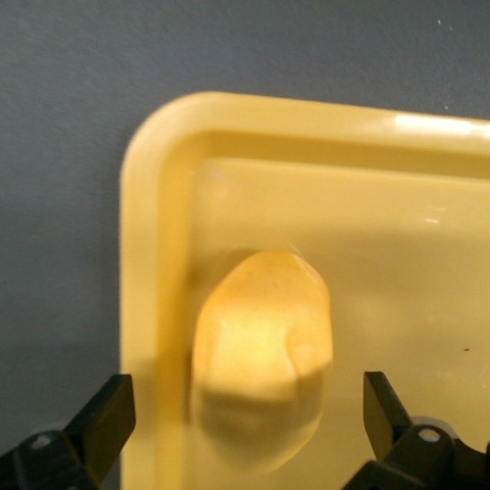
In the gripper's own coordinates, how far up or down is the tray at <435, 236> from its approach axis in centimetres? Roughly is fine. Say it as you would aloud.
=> seven centimetres up
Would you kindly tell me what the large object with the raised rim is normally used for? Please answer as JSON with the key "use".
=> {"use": "holding or carrying items"}
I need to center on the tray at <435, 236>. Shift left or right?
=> right
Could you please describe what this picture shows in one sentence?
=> A smooth, yellow, potato-like object sits in a yellow tray on a dark grey surface, with two black gripper fingers at the bottom of the view.
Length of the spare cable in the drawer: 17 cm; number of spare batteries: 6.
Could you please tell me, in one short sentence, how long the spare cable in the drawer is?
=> The spare cable in the drawer is 17 cm long.
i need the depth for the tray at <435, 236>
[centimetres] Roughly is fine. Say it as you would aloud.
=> twenty centimetres
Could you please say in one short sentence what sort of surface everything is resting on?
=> Everything is resting on a plain, dark grey surface.
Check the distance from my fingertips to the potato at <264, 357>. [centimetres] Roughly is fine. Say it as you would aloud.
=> two centimetres
